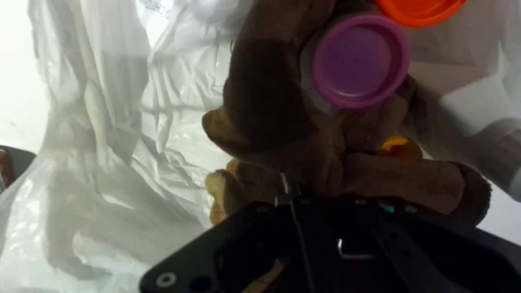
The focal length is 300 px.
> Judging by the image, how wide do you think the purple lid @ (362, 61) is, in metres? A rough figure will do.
0.05 m
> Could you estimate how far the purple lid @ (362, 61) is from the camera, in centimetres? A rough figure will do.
16 cm
